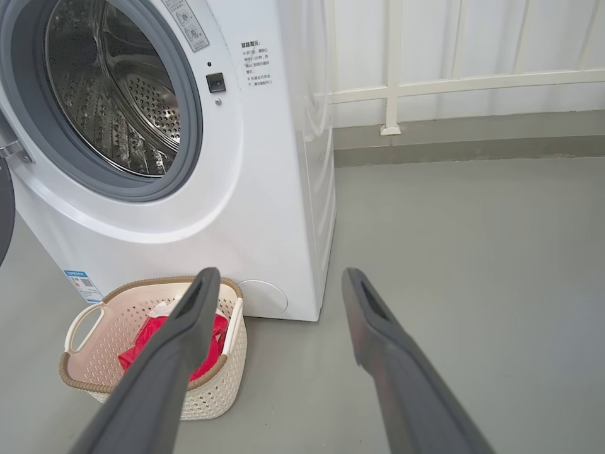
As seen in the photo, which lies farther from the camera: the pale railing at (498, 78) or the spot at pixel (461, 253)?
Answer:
The pale railing at (498, 78)
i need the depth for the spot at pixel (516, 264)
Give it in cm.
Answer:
77.6 cm
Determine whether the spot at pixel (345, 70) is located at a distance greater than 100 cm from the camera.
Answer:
Yes
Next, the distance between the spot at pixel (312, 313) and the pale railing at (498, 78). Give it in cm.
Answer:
118.1 cm
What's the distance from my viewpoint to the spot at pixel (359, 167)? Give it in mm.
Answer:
1330 mm
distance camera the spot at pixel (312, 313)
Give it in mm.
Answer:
635 mm
